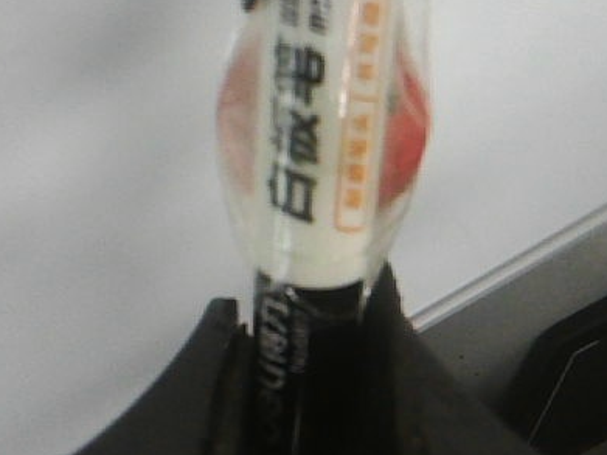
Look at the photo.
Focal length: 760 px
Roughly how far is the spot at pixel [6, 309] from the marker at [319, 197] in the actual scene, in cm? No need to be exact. Best guess: 20 cm.
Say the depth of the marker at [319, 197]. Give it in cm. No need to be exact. Around 10 cm.
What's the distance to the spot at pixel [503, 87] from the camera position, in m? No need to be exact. Roughly 0.27 m.
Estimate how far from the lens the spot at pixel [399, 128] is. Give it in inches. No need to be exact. Roughly 4 in from the viewpoint.
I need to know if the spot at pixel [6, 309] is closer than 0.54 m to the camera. Yes.
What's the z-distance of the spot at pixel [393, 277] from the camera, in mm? About 118 mm from the camera.
